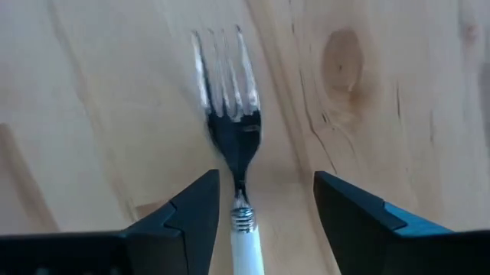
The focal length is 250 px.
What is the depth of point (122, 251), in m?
0.03
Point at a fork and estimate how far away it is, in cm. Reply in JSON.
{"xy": [233, 119], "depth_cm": 10.7}
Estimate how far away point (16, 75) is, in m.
0.11
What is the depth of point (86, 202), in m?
0.12
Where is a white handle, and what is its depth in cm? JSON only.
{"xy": [246, 241], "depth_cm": 11.4}
